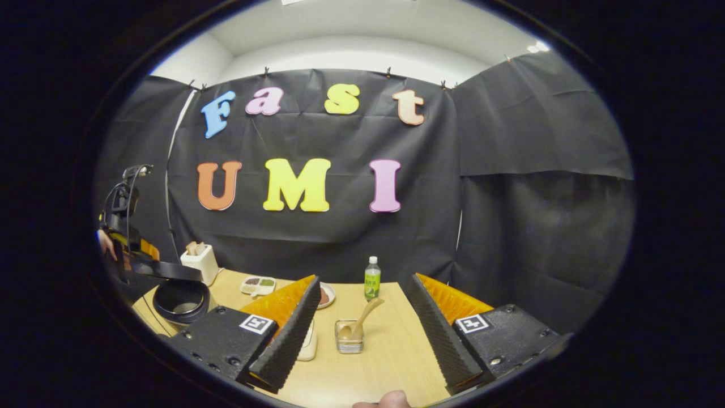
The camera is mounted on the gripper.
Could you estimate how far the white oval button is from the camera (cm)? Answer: no white oval button in view
need distance pixel (x=508, y=263) to the green bottle at (x=371, y=285)
Measure in cm. Answer: 65.8
Which one is deeper in the image, the wooden spoon or pixel (x=453, y=134)? Answer: pixel (x=453, y=134)
Report the point-to-point distance between pixel (x=333, y=275) and pixel (x=444, y=111). Measure in cm. Answer: 134.4
